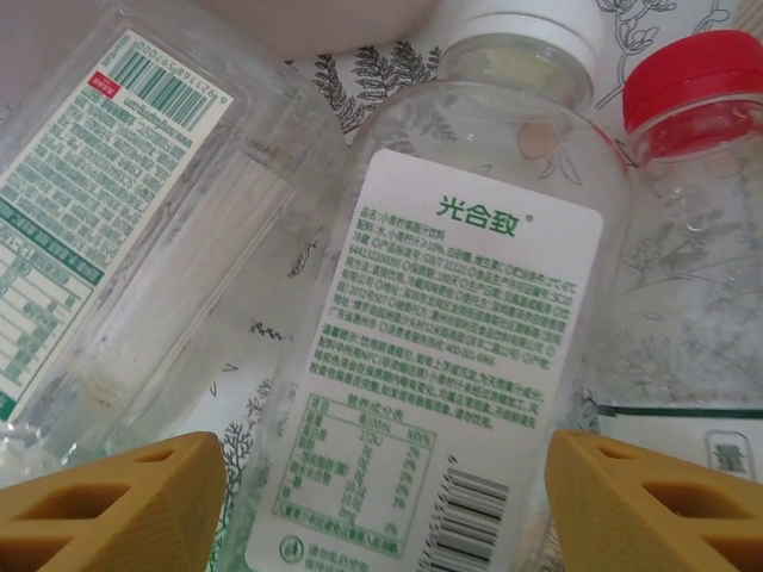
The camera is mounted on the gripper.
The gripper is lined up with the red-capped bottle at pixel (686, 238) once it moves 9 cm right and 2 cm up.
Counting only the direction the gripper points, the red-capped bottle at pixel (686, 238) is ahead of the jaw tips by 6 cm.
